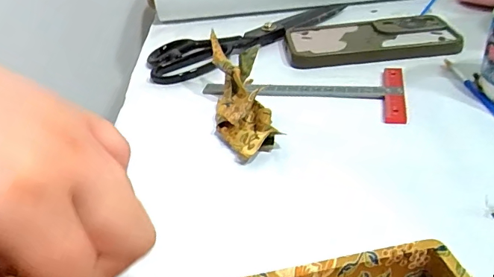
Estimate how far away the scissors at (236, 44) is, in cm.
48.3
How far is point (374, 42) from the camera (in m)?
0.45
